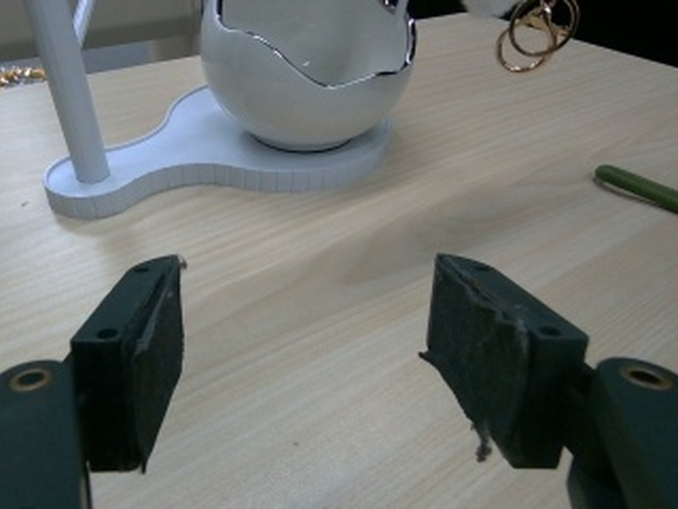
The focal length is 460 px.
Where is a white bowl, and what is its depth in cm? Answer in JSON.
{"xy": [291, 79], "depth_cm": 24.8}
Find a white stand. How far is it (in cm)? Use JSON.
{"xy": [198, 151], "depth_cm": 30.4}
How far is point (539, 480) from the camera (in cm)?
16.1
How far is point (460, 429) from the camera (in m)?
0.175
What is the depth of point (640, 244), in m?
0.263
